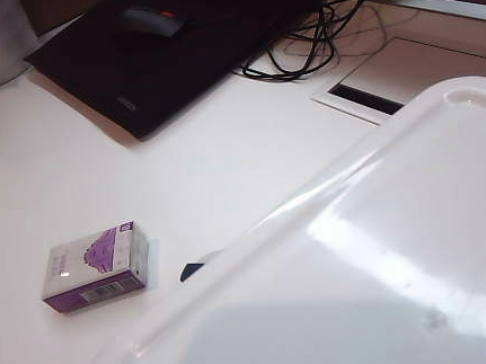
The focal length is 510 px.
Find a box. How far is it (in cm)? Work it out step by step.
Pixel: (99, 266)
Edge pixels: (45, 284), (146, 251)
Size in pixels = sqrt((146 - 45)^2 + (284 - 251)^2) = 106 px
True size: about 8.0 cm
Distance = focal length * true size / size in pixels = 510 * 8.0 / 106 = 38.5 cm
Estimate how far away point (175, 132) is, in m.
0.526
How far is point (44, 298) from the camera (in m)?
0.386
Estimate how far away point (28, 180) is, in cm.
55.5
